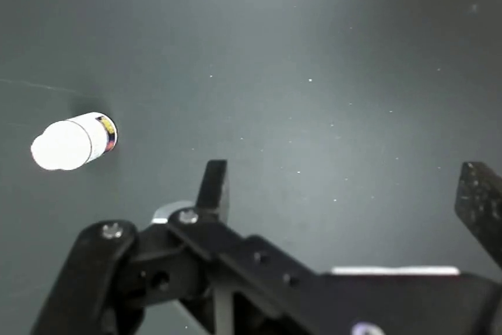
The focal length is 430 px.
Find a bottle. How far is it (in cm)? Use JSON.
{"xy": [73, 140], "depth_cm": 48.2}
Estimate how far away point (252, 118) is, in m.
0.531
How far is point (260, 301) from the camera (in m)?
0.084
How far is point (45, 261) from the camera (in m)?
0.617
